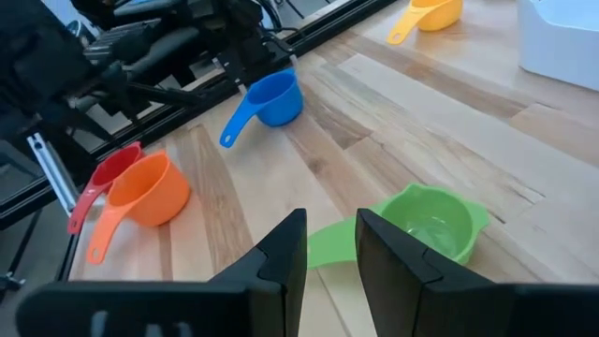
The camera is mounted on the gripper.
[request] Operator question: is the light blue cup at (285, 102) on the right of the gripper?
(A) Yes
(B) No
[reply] (B)
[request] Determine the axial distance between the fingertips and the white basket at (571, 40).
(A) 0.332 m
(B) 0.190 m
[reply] (B)
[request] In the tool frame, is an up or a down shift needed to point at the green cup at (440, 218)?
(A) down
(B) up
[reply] (A)
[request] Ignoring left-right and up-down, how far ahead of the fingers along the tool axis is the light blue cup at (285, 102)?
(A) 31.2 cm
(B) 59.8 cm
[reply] (A)
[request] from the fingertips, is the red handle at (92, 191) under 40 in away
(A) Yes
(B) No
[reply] (A)
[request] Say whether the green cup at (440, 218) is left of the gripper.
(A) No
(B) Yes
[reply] (A)
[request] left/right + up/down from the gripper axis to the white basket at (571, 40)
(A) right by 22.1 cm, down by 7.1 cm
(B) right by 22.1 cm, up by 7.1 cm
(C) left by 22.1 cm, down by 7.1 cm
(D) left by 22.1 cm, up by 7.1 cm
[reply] (B)
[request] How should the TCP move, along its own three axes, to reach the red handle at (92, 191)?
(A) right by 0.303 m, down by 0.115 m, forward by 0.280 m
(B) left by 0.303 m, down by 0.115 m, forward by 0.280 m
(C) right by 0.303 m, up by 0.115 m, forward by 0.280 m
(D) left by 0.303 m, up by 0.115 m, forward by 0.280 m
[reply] (B)
